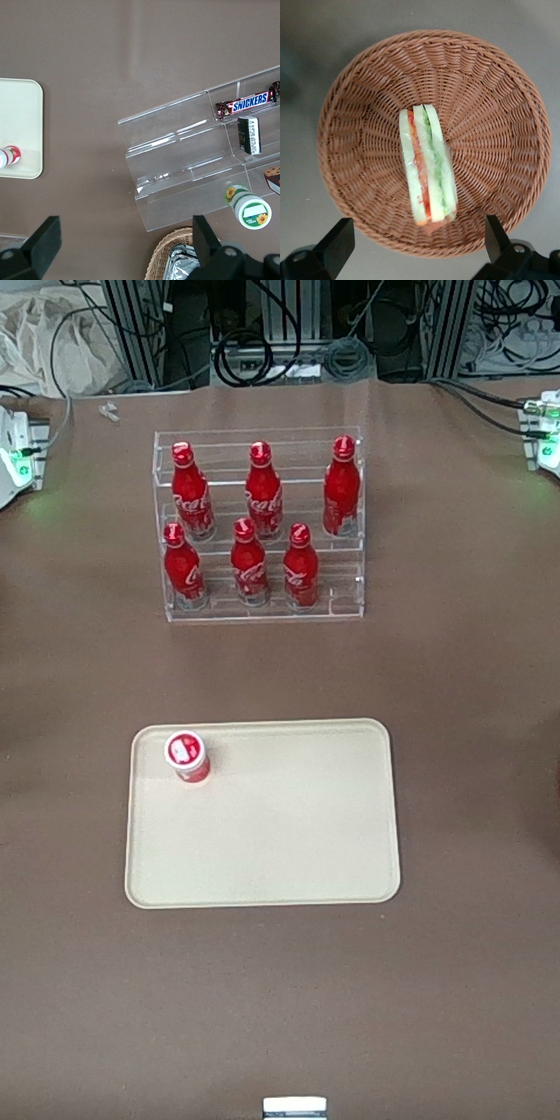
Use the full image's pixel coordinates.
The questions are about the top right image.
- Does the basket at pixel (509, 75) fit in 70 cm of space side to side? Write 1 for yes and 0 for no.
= 1
